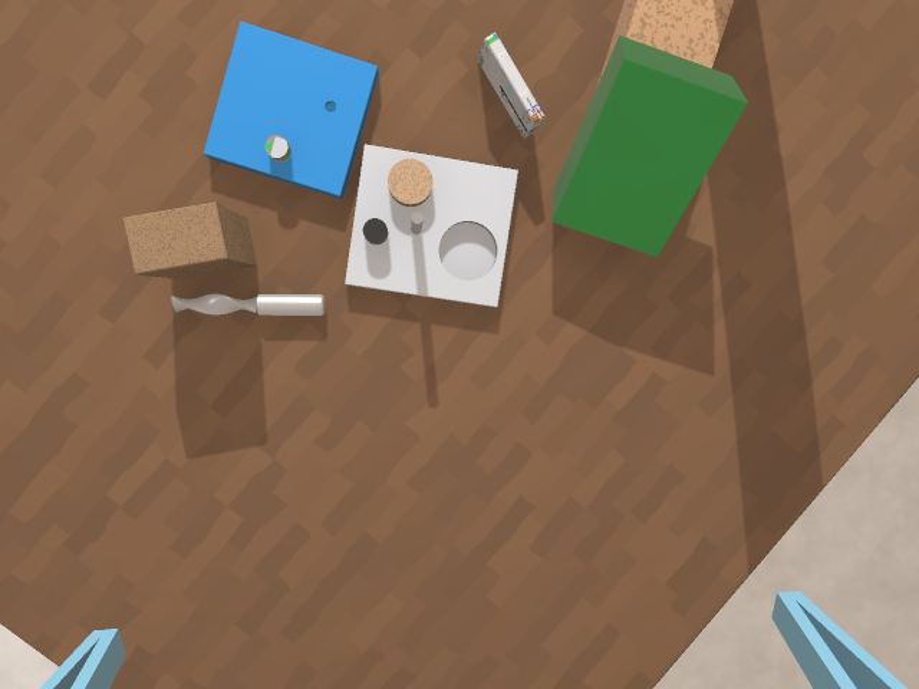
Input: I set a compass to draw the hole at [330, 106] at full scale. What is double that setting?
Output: 7 mm
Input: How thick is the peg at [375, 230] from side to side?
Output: 14 mm
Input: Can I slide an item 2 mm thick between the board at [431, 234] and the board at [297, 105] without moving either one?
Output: yes
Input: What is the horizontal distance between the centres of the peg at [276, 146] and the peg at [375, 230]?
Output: 73 mm
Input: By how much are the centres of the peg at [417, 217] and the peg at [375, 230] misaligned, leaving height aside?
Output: 24 mm
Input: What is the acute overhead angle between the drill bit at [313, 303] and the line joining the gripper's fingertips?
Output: 3°
